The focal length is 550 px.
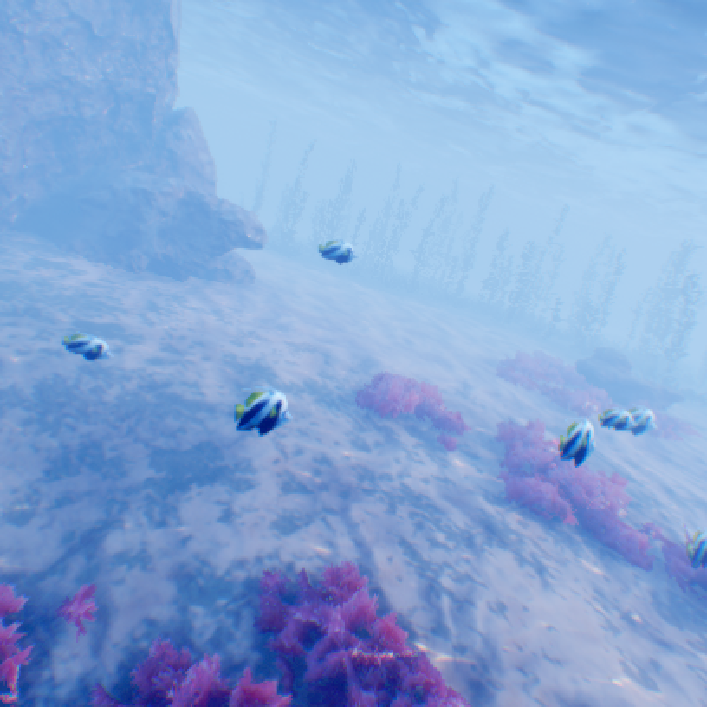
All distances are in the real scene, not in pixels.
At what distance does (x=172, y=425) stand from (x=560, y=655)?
640cm

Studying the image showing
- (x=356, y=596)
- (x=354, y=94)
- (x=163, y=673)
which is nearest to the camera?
(x=163, y=673)

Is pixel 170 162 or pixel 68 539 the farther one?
pixel 170 162

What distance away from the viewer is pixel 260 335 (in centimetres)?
1557

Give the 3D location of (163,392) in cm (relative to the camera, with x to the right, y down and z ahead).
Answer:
(-339, 61, 1035)

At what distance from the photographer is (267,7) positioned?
27.0m

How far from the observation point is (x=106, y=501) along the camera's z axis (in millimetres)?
7673

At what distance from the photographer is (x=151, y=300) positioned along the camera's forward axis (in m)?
15.6

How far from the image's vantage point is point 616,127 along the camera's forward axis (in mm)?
28420

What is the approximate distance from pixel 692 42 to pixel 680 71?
2.73m

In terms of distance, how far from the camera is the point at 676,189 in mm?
38854

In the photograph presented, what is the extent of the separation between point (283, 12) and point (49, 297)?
21658 millimetres

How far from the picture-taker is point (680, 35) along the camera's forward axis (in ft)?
53.9

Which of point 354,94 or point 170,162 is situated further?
point 354,94

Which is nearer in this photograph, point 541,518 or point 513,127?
point 541,518

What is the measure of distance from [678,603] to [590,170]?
133 feet

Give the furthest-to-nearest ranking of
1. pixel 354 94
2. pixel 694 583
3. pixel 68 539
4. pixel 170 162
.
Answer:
pixel 354 94
pixel 170 162
pixel 694 583
pixel 68 539

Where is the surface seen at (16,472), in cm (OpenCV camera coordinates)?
(-440, 147, 779)

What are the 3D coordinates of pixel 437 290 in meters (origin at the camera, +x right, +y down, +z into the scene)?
(6.35, -4.96, 40.76)

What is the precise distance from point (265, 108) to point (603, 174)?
42.5m

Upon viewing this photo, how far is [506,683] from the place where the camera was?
19.9ft

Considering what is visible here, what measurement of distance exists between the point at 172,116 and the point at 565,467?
1920 centimetres

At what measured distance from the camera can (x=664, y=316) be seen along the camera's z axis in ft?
107
